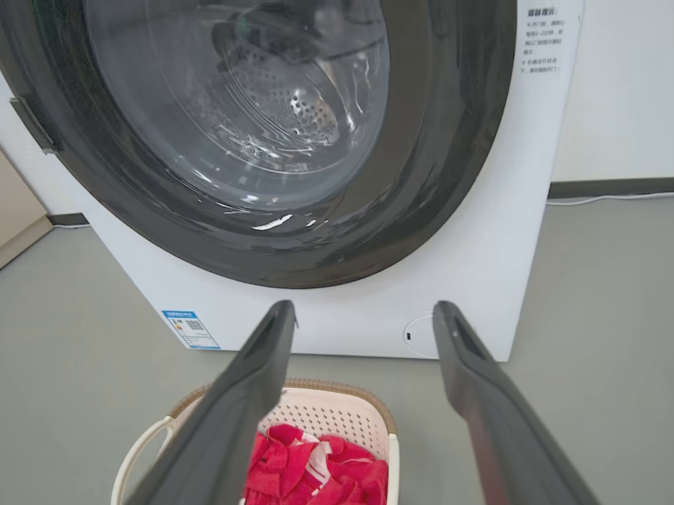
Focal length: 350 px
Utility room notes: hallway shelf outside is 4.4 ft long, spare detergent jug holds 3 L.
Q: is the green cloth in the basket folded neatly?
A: The cloth in the basket is red, not green, and it's crumpled.
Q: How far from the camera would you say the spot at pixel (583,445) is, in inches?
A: 14.0 inches.
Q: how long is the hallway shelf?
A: The hallway shelf is 4.4 ft long.
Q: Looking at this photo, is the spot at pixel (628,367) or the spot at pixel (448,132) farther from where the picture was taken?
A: The spot at pixel (628,367).
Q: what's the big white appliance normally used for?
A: It's normally used for washing clothes.
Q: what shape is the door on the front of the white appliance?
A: Round
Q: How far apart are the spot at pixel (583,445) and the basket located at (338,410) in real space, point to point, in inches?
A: 11.2 inches.
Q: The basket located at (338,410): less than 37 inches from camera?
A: Yes.
